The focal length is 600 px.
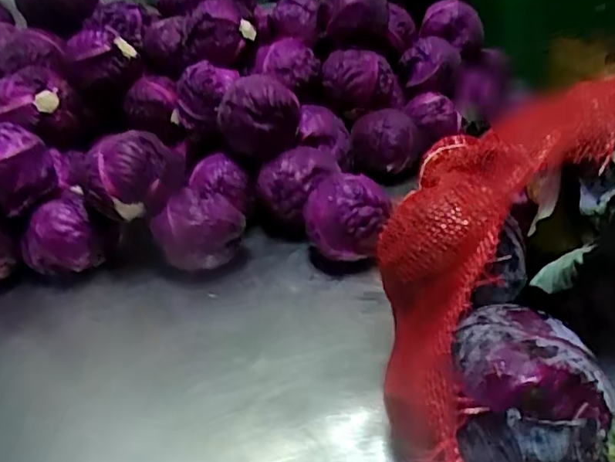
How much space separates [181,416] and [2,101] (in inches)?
28.24

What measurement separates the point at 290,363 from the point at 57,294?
0.414 meters

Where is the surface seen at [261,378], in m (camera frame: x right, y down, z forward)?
(-0.050, 0.163, 0.672)

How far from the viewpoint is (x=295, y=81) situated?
1.144m

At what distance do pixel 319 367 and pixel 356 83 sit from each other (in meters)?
0.806

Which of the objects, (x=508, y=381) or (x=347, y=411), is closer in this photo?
(x=508, y=381)

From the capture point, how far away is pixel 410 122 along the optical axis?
3.589 ft

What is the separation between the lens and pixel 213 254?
0.853 metres

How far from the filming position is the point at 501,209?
47.2 cm

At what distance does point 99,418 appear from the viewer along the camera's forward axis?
2.227 feet

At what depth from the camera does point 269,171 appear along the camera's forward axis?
3.130 ft

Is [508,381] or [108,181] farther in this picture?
[108,181]

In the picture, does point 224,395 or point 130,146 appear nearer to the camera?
point 224,395

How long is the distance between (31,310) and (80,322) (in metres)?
0.095

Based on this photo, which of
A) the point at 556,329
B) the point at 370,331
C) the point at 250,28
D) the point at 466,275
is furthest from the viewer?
the point at 250,28

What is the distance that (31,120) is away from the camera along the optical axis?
1066mm

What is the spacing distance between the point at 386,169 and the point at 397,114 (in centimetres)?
11.9

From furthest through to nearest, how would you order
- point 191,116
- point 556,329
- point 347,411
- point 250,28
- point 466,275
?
point 250,28
point 191,116
point 347,411
point 466,275
point 556,329

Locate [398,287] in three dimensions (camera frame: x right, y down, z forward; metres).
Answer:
(0.080, 0.050, 0.520)

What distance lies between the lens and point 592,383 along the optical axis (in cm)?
36.7

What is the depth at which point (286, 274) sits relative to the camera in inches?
35.93

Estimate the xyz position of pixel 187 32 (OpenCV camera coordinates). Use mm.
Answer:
(-254, -425, 1304)

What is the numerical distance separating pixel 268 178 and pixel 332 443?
47.6 cm
